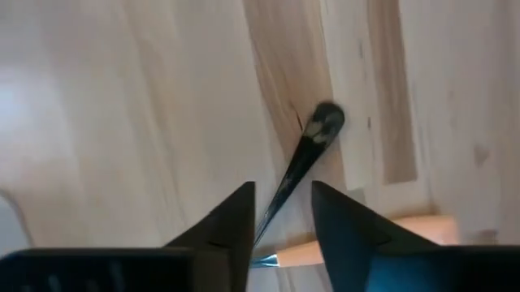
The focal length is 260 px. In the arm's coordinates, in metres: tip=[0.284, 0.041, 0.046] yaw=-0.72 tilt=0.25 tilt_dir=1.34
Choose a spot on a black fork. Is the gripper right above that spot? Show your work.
Black fork: pixel (302, 158)
Going straight down, the gripper lands at: (289, 166)
Gap right in the picture: about 0.008 m
Gap up in the picture: about 0.004 m
Picture right, in the arm's axes = (cos(yaw), sin(yaw)) = (cos(-0.72), sin(-0.72)) = (0.752, -0.659)
Picture up, in the arm's axes = (-sin(yaw), cos(yaw)) = (0.659, 0.752)
Move = gap right * picture right + gap up * picture up = 0.008 * (0.752, -0.659) + 0.004 * (0.659, 0.752) = (0.009, -0.002) m
New position = tip + move = (0.284, 0.041) + (0.009, -0.002) = (0.293, 0.039) m
Length of the move = sqrt(0.009^2 + (-0.002)^2) = 0.009 m
Lined up (within 0.02 m)? 0.009 < 0.02, so yes
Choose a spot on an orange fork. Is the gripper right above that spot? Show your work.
Orange fork: pixel (435, 229)
Going straight down, the gripper lands at: (289, 166)
Gap right in the picture: about 0.088 m
Gap up in the picture: about -0.037 m
Picture right, in the arm's axes = (cos(yaw), sin(yaw)) = (cos(-0.72), sin(-0.72)) = (0.752, -0.659)
Picture up, in the arm's axes = (-sin(yaw), cos(yaw)) = (0.659, 0.752)
Move = gap right * picture right + gap up * picture up = 0.088 * (0.752, -0.659) + (-0.037) * (0.659, 0.752) = (0.042, -0.086) m
New position = tip + move = (0.284, 0.041) + (0.042, -0.086) = (0.326, -0.045) m
Length of the move = sqrt(0.042^2 + (-0.086)^2) = 0.096 m
Lined up (within 0.02 m)? 0.096 >= 0.02, so no
